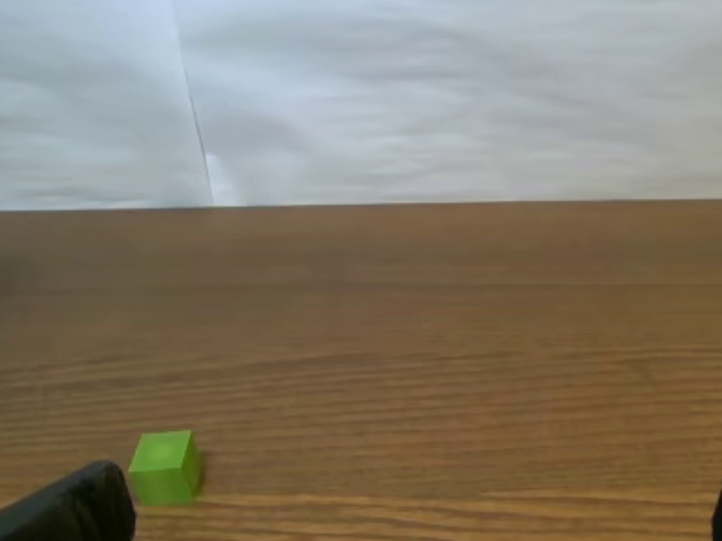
remaining end effector advance to the green cube? A rough figure will do.
Answer:
15 cm
How far left or right should I steer the arm to line up with the green cube? A rough figure will do.
Answer:
13 cm to the left
